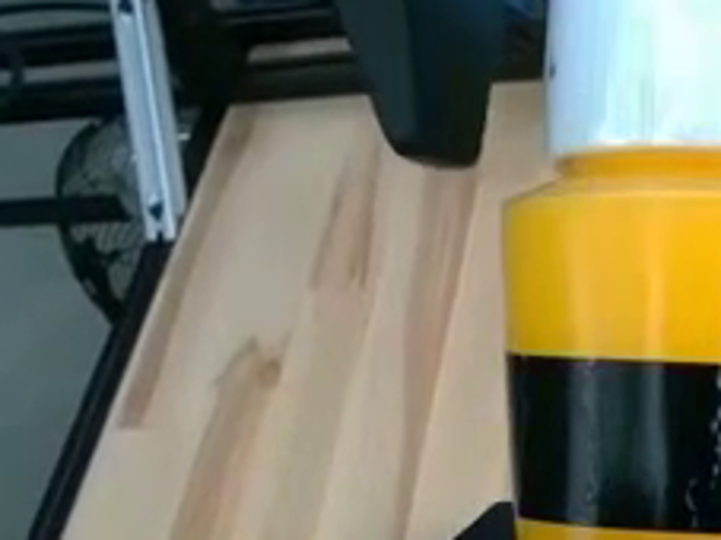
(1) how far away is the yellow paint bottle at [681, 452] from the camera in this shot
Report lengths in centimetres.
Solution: 7 centimetres
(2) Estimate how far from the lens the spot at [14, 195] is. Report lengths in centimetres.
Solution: 223 centimetres
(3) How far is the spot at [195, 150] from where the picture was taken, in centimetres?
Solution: 71 centimetres
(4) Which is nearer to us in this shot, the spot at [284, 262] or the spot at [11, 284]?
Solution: The spot at [284, 262]
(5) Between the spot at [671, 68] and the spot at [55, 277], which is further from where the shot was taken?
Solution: The spot at [55, 277]
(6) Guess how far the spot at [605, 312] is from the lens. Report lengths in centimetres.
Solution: 8 centimetres
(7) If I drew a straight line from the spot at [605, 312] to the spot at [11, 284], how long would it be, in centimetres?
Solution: 209 centimetres
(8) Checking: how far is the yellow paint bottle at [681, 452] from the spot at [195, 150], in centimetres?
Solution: 65 centimetres
